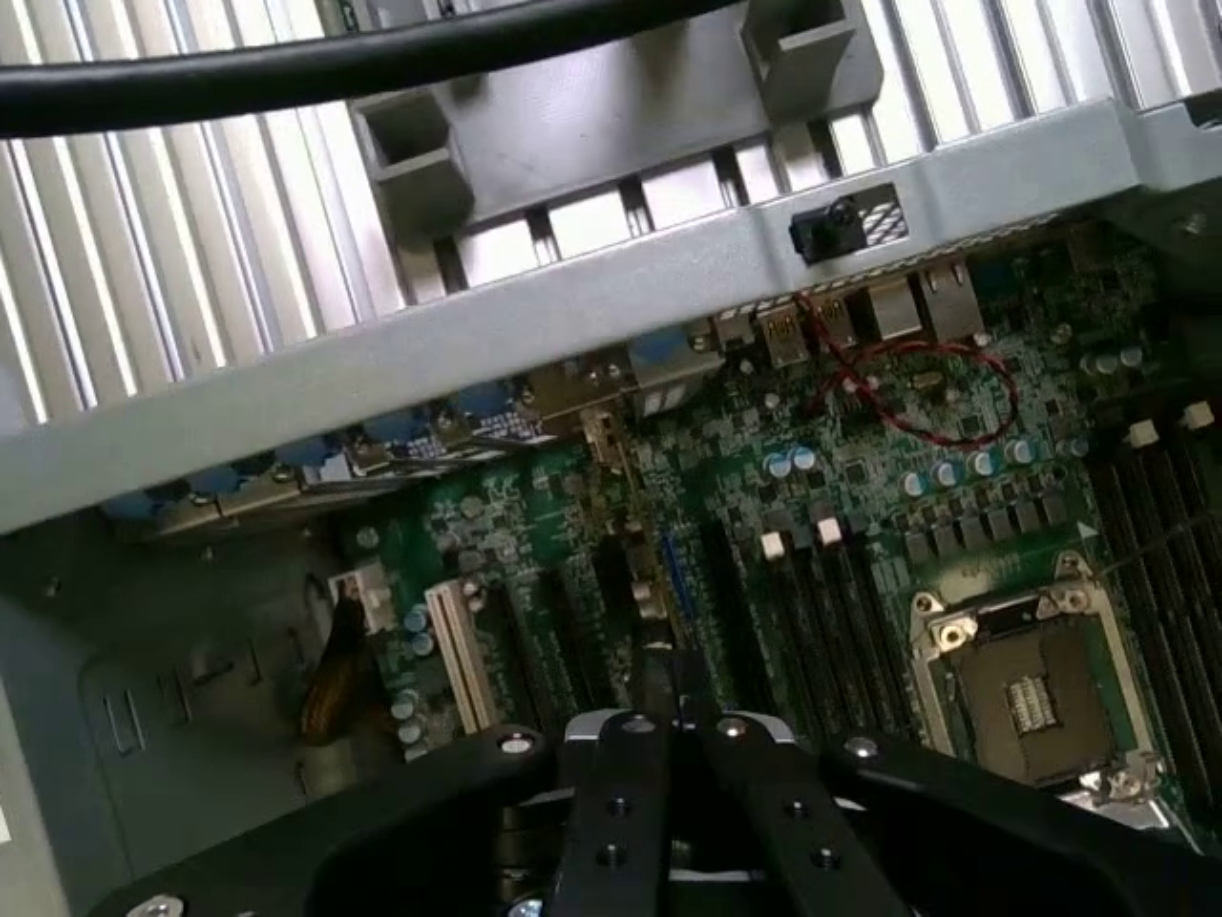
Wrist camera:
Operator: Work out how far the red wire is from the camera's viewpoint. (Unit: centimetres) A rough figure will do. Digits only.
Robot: 27
